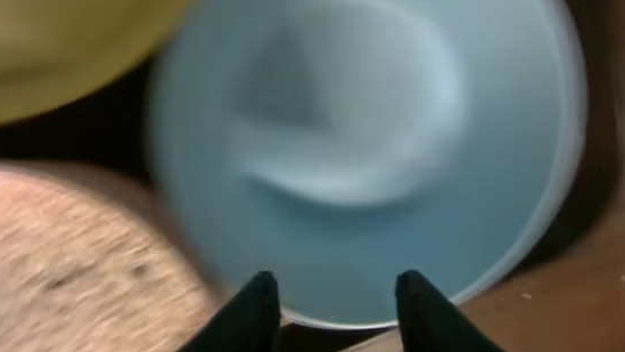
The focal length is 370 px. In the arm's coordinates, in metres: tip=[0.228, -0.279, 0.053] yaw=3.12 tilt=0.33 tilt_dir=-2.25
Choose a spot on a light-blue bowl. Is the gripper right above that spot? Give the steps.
Light-blue bowl: pixel (368, 100)
Spot straight below the gripper: (305, 222)
Gap right in the image ~ 0.025 m
Gap up in the image ~ 0.047 m
Image right, in the arm's axes = (cos(yaw), sin(yaw)) = (cos(3.12), sin(3.12)) = (-1.000, 0.022)
Image up, in the arm's axes = (-sin(yaw), cos(yaw)) = (-0.022, -1.000)
Move = gap right * image right + gap up * image up = 0.025 * (-1.000, 0.022) + 0.047 * (-0.022, -1.000) = (-0.026, -0.046) m
New position = tip + move = (0.228, -0.279) + (-0.026, -0.046) = (0.202, -0.325) m
Length of the move = sqrt((-0.026)**2 + (-0.046)**2) = 0.053 m
Lined up (within 0.02 m)? 0.053 >= 0.02, so no
